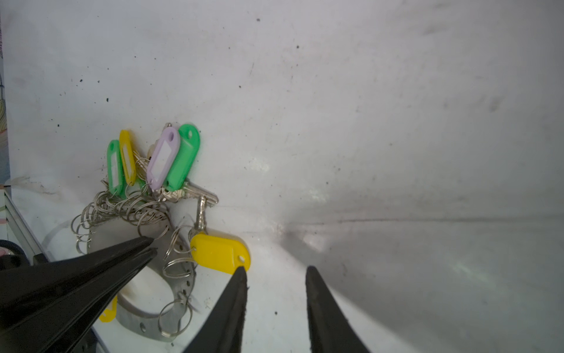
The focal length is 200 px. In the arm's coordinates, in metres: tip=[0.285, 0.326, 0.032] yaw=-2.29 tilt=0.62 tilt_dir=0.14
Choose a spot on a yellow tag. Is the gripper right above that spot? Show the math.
Yellow tag: pixel (219, 252)
Going straight down, the gripper lands at: (288, 259)
Offset right in the picture ≈ -0.047 m
Offset up in the picture ≈ -0.005 m (as if seen from straight overhead; perspective puts the point's pixel above the landing spot)
Picture right, in the arm's axes = (cos(yaw), sin(yaw)) = (cos(-2.29), sin(-2.29)) = (-0.659, -0.752)
Picture up, in the arm's axes = (-sin(yaw), cos(yaw)) = (0.752, -0.659)
Move = offset right × picture right + offset up × picture up = -0.047 × (-0.659, -0.752) + (-0.005) × (0.752, -0.659) = (0.027, 0.039) m
Goal = tip + move = (0.285, 0.326) + (0.027, 0.039) = (0.312, 0.365) m
Distance to move = √(0.027² + 0.039²) = 0.047 m
Lined up (within 0.02 m)? 0.047 ≥ 0.02, so no
